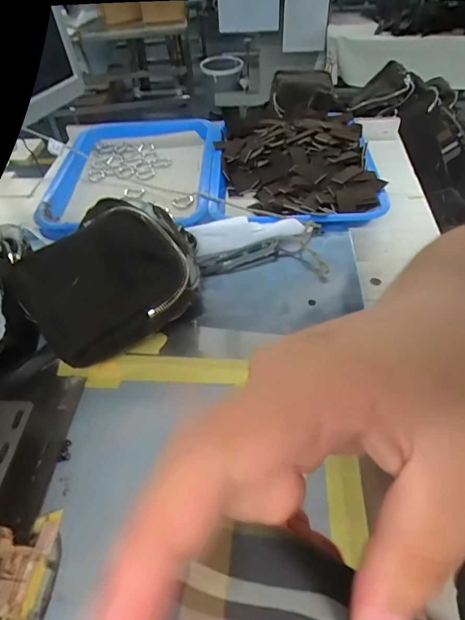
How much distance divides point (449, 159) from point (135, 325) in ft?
1.85

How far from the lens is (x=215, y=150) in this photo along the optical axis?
0.60 meters

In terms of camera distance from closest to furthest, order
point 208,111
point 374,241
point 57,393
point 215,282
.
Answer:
point 57,393 → point 215,282 → point 374,241 → point 208,111

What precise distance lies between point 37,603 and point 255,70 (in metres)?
2.60

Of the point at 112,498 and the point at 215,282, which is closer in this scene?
the point at 112,498

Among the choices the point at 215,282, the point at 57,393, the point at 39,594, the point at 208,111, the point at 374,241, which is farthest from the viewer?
the point at 208,111

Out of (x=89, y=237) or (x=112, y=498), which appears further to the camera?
(x=89, y=237)

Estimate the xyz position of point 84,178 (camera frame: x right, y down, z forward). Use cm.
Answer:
(-22.2, -19.7, 60.8)

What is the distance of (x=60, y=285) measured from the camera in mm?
356

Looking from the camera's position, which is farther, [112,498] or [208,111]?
[208,111]

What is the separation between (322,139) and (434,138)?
0.19 m

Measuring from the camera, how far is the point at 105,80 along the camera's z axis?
243.7cm

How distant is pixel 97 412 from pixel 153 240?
0.16m

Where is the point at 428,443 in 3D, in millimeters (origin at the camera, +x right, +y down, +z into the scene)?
(57, 39, 118)

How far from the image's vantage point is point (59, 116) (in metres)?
2.16

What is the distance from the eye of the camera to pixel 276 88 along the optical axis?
0.76m

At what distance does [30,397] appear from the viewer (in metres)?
0.35

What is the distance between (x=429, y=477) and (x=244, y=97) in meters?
2.62

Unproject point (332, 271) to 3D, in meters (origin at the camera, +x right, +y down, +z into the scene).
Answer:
(0.105, -0.041, 0.428)

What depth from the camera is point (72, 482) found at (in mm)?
301

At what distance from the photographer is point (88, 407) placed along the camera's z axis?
13.46 inches

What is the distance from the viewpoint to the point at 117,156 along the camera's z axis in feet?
2.12

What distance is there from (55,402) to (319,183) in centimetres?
40.6
